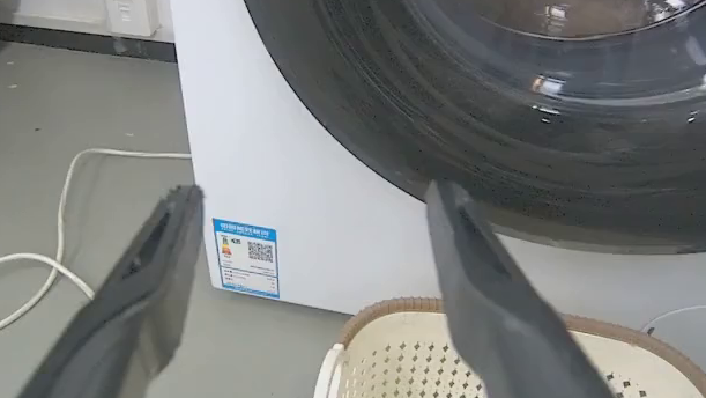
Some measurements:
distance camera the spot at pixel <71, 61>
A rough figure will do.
1123 millimetres

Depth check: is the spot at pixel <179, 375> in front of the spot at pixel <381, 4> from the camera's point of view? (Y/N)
N

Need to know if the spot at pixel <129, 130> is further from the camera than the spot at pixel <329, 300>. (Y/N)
Y

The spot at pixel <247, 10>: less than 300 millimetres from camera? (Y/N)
N

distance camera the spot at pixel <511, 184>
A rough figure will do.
425 millimetres

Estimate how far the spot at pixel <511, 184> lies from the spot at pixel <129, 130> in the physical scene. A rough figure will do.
730 millimetres

